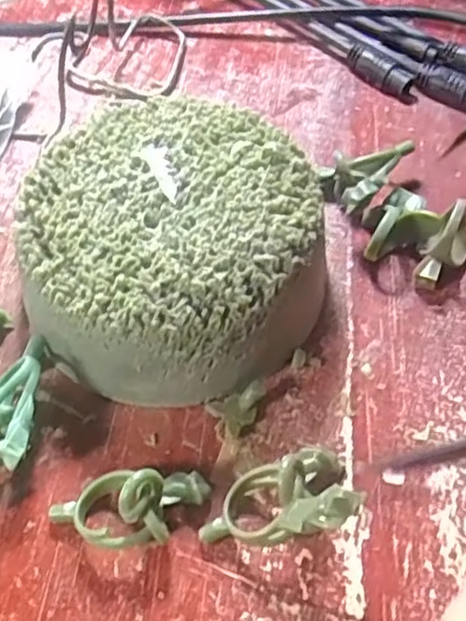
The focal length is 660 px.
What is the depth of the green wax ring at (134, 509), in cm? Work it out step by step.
Edges: (48, 512), (208, 498)
Physical span ≈ 4.7 cm
Span in pixels = sqrt((208 - 48)^2 + (512 - 498)^2) = 161 px
Depth = focal length * physical span / span in pixels = 660 * 4.7 / 161 = 19.3 cm
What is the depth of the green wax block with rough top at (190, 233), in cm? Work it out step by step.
Edges: (14, 245), (326, 245)
Physical span ≈ 10.9 cm
Span in pixels = 326 - 14 = 312 px
Depth = focal length * physical span / span in pixels = 660 * 10.9 / 312 = 23.1 cm
